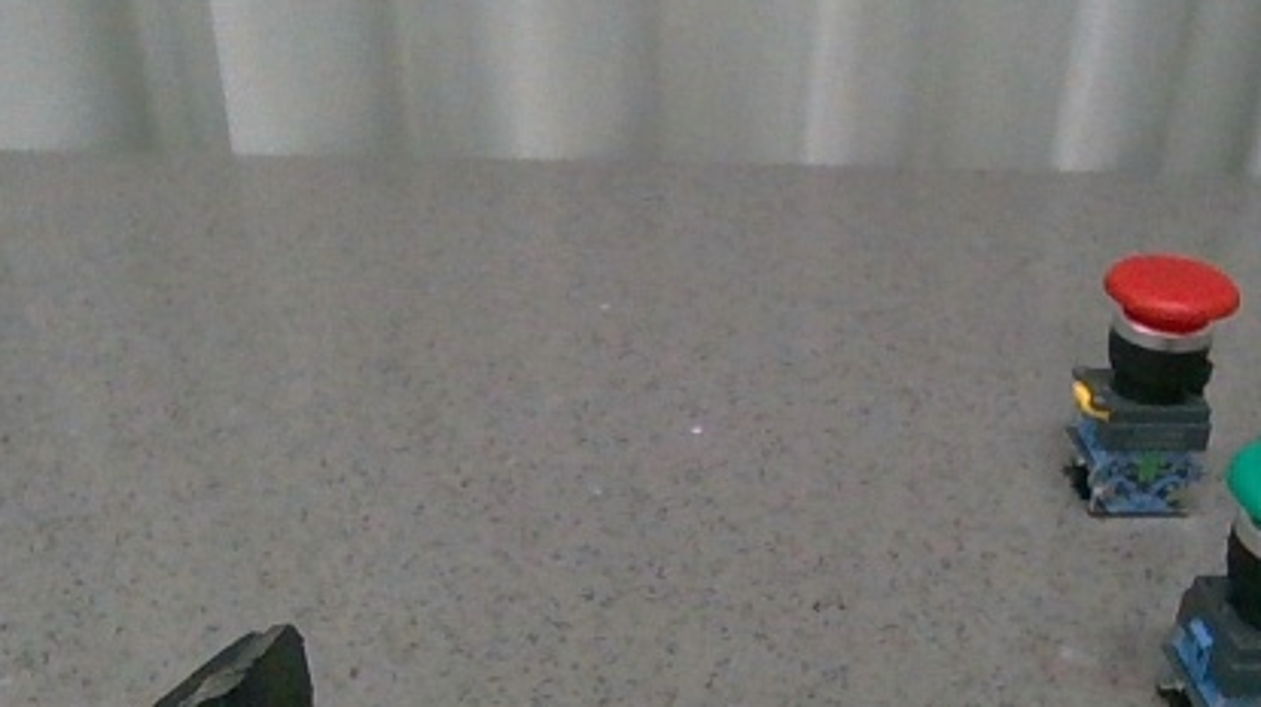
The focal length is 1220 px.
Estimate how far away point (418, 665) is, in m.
0.323
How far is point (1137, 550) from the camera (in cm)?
37.1
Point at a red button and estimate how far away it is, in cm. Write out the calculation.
Location: (1171, 291)
Endpoints: (1104, 280), (1238, 307)
Size in the image = √((1238 − 1104)² + (307 − 280)²) = 137 px
True size ≈ 3.8 cm
Distance = focal length × true size ÷ size in the image = 1220 × 3.8 ÷ 137 = 33.8 cm
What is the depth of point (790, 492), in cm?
39.7
